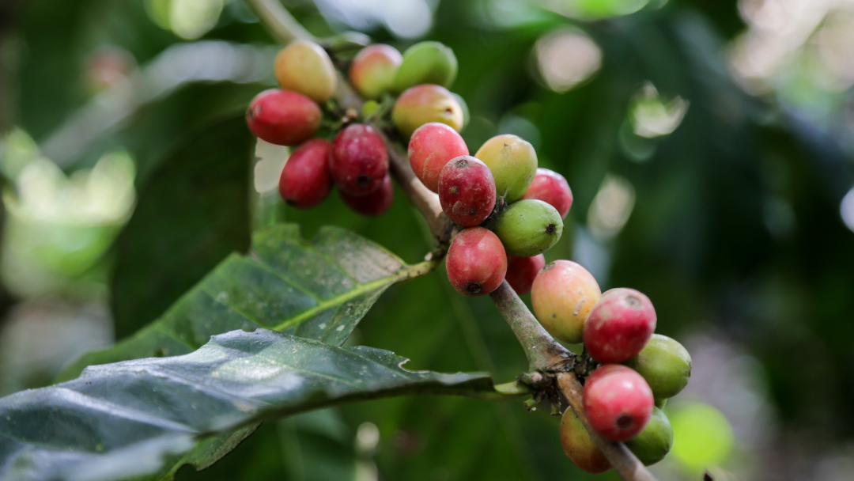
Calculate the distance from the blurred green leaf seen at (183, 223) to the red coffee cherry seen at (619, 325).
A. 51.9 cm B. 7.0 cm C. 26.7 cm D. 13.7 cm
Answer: D
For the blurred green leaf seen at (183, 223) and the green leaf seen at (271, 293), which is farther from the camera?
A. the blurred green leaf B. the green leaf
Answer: A
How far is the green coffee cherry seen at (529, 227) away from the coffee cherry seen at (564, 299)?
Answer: 1.4 cm.
